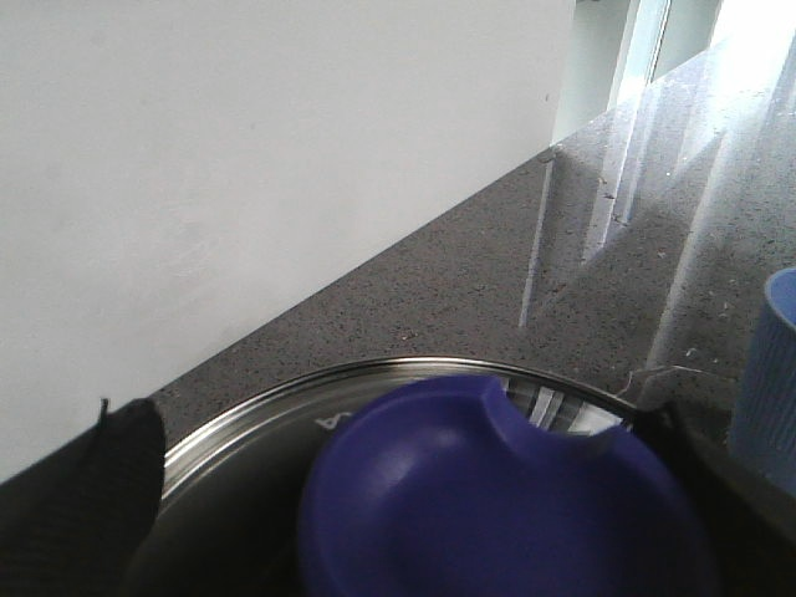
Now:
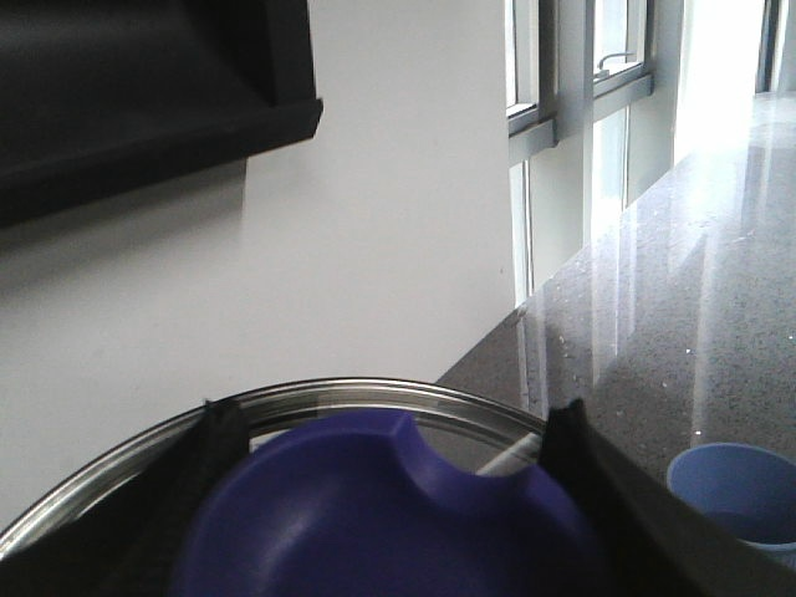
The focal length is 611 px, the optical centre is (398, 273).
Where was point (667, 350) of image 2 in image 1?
[715, 203]
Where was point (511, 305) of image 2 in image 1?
[547, 141]
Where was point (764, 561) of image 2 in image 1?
on the gripper
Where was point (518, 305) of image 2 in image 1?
[554, 142]
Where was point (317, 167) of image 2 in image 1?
out of view
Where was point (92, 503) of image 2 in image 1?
on the gripper
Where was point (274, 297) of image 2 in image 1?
[312, 35]
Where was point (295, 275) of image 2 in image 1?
[339, 14]
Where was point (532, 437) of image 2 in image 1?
moved
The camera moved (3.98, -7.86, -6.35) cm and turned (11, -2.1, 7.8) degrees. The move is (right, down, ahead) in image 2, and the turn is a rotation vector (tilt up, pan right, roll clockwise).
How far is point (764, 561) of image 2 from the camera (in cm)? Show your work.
In image 1: it moves with the camera, so can't triangulate
Depth by eye ≈ 6.8 cm
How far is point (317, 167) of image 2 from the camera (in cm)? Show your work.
In image 1: out of view, so can't triangulate
Depth by eye ≈ 46.4 cm
